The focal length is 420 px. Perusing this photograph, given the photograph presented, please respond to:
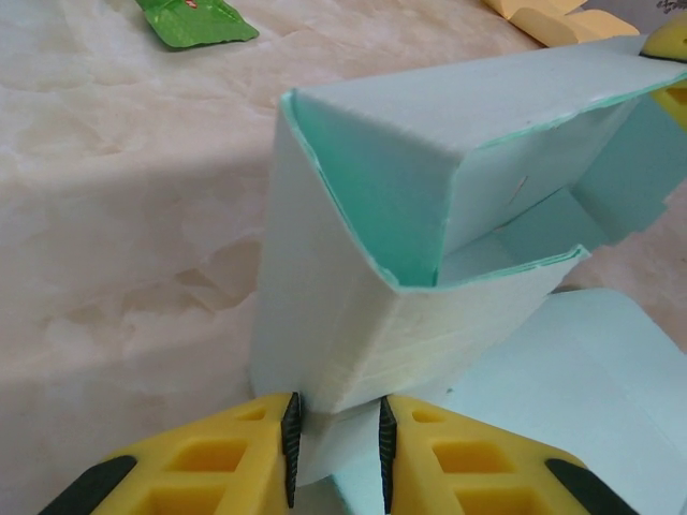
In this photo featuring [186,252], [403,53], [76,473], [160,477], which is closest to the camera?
[160,477]

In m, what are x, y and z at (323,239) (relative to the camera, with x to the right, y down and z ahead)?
(-0.002, -0.004, 0.072)

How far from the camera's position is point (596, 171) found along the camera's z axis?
8.37 inches

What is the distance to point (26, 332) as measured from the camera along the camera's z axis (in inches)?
5.10

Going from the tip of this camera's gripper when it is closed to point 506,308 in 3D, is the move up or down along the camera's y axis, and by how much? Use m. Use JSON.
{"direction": "up", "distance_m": 0.024}

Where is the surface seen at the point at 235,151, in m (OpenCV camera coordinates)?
(-0.048, -0.052, 0.201)

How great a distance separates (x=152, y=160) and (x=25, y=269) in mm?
68

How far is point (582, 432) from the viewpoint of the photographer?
7.03 inches

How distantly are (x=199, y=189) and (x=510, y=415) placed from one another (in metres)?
0.162

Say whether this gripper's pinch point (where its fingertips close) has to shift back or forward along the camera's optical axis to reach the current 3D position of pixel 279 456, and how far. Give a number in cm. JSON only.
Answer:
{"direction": "back", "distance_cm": 2.2}

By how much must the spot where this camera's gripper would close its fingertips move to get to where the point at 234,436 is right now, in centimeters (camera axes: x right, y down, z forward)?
(-1.8, -0.5, -2.3)

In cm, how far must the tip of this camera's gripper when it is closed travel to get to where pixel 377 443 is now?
4.6

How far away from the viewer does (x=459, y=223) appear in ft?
0.627

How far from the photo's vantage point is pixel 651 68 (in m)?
0.109

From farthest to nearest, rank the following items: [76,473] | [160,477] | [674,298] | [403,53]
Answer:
1. [403,53]
2. [674,298]
3. [76,473]
4. [160,477]

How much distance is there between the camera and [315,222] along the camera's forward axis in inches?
2.89

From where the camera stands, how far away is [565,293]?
0.225 m

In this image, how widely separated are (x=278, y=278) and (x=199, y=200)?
0.099 meters

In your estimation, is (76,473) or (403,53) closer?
(76,473)

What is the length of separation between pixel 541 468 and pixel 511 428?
12.1cm

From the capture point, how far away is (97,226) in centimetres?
15.7

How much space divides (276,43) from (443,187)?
0.248 meters

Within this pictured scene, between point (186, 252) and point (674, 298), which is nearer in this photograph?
point (186, 252)

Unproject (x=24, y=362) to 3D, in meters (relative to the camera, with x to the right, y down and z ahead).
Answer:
(-0.094, 0.030, 0.125)

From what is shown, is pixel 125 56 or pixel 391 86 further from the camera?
pixel 125 56

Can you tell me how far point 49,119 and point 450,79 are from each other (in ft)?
0.561

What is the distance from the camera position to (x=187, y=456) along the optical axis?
70mm
